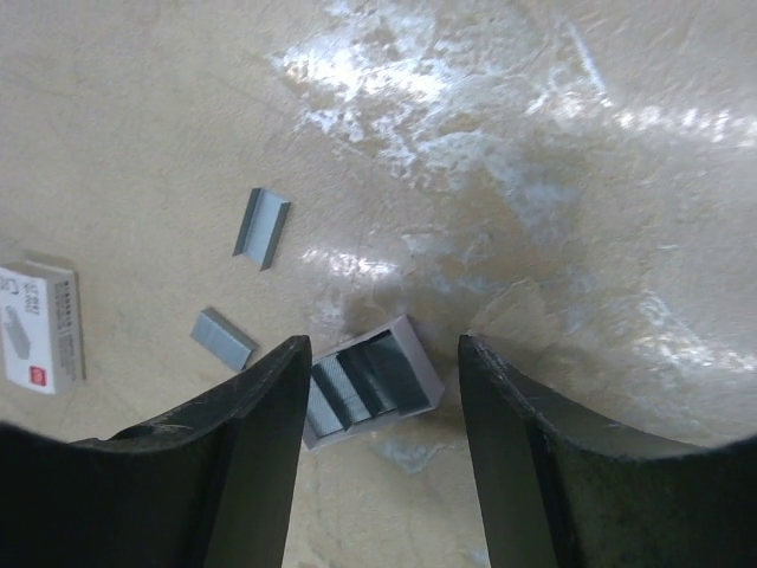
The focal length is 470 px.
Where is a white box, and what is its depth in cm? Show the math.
Location: (38, 290)
Opposite edges: (35, 262), (46, 393)
Size in pixels = sqrt((46 - 35)**2 + (393 - 262)**2) = 131 px
Actual size ~ 5.8 cm
Distance = focal length * actual size / size in pixels = 470 * 5.8 / 131 = 20.8 cm
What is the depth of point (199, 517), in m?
0.06
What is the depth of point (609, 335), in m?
0.14
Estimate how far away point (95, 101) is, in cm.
17.8
